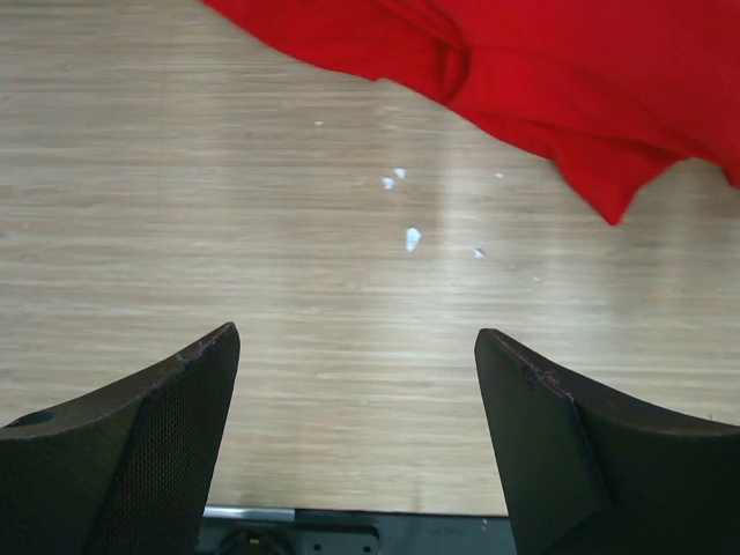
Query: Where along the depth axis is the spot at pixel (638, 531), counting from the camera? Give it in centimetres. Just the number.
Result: 7
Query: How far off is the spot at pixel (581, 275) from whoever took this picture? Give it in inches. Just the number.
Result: 12
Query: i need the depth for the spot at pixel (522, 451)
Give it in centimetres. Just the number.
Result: 11
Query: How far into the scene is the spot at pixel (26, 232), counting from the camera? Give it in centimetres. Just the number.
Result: 32
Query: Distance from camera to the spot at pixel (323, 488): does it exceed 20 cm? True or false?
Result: true
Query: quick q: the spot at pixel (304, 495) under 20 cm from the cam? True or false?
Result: false
